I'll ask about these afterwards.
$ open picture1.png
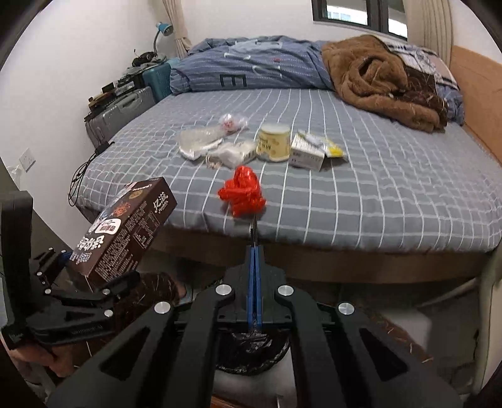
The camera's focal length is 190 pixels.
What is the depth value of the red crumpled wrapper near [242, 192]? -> I'd estimate 307 millimeters.
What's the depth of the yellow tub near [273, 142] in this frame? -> Close to 392 millimeters.
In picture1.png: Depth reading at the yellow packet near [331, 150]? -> Maybe 364 millimeters.
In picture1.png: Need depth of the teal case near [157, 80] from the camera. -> The depth is 963 millimeters.
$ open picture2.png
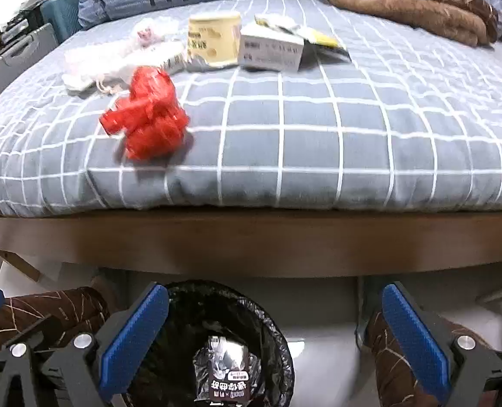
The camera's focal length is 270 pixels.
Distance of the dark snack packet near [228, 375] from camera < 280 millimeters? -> No.
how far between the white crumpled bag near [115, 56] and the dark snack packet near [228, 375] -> Estimated: 631 millimeters.
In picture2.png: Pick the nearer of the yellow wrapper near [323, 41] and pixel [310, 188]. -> Pixel [310, 188] is in front.
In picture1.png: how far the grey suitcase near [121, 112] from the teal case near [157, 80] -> Estimated: 365 millimeters.
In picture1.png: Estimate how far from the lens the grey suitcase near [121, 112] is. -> Roughly 788 millimeters from the viewpoint.
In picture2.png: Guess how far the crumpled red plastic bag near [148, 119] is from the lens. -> I'd estimate 189 millimeters.
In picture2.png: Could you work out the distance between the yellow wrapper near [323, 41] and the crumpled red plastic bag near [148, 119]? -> The distance is about 205 millimeters.
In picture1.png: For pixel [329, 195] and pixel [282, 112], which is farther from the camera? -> Pixel [282, 112] sits farther back.
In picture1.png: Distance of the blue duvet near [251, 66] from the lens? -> It's roughly 844 millimeters from the lens.
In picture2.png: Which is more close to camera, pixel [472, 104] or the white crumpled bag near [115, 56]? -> The nearer one is pixel [472, 104].
